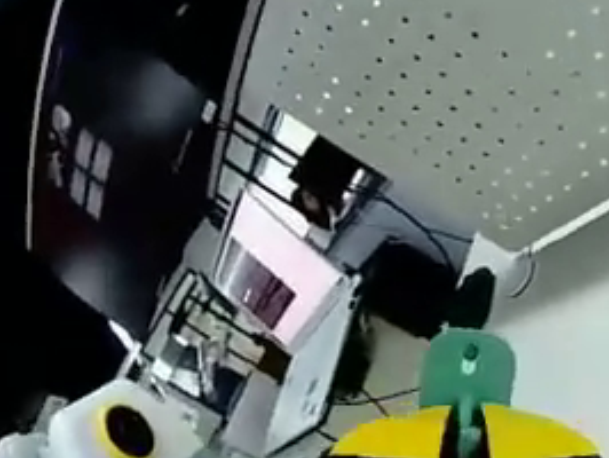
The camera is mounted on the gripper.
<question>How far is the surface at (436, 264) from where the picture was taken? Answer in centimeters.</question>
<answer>about 266.8 centimeters</answer>
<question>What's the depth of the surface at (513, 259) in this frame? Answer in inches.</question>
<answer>about 20.9 inches</answer>
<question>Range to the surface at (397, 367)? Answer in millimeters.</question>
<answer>about 3081 millimeters</answer>
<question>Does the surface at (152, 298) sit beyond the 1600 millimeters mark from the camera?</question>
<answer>nope</answer>
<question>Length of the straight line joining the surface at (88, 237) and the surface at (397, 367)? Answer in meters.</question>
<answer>about 2.573 meters</answer>
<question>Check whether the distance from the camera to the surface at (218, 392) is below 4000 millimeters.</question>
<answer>nope</answer>
